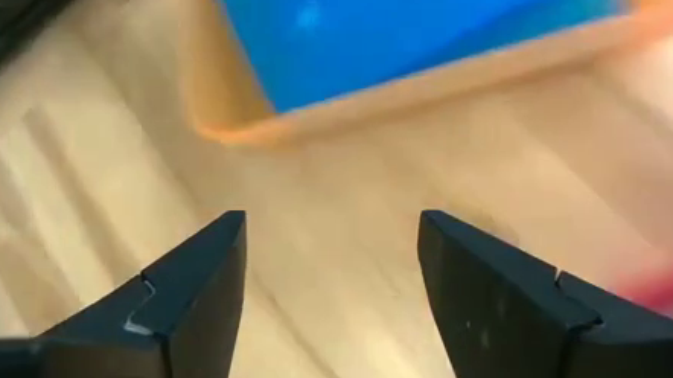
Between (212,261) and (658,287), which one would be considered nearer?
(212,261)

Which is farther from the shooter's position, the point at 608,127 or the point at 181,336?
the point at 608,127

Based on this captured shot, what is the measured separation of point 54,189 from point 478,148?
267 mm

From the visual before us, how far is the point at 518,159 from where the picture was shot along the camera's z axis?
26.0 centimetres

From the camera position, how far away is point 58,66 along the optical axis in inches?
12.93

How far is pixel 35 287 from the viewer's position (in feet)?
1.002

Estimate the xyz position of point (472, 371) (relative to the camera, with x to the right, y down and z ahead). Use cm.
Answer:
(2.3, 3.1, 8.8)

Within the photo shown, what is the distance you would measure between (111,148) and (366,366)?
0.204 meters

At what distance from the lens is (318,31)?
25.0 centimetres

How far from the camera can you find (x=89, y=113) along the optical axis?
31.7 cm

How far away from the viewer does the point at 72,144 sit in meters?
0.316

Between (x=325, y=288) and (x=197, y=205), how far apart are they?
0.091m

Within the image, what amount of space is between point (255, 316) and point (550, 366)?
227 millimetres

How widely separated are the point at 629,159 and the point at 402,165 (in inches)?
4.28

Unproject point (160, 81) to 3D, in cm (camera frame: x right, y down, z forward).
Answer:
(-11.4, -6.9, 30.9)

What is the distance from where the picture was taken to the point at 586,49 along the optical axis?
25.3 cm

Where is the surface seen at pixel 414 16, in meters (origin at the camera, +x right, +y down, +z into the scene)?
(0.038, -0.085, 0.241)

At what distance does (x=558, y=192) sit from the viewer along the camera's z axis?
0.835 feet

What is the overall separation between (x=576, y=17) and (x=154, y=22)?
0.819 ft

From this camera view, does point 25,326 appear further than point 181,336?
Yes

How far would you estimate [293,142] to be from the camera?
0.935 ft
